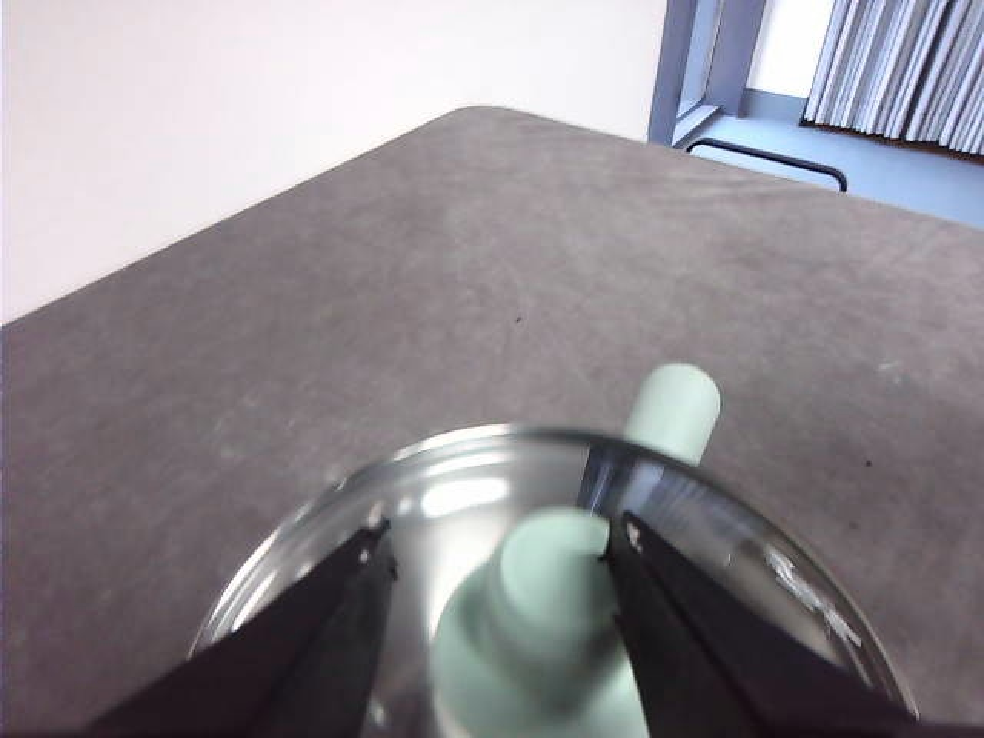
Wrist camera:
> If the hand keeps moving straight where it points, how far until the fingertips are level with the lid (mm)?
82
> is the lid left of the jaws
Yes
